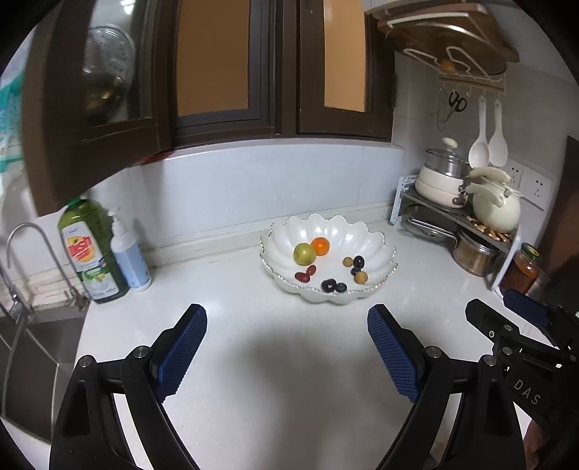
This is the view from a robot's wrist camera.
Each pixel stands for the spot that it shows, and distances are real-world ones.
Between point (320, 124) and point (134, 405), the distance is 64.2 centimeters.
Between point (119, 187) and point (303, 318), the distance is 46.8 centimeters.
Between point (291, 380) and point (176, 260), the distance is 39.1 centimeters.
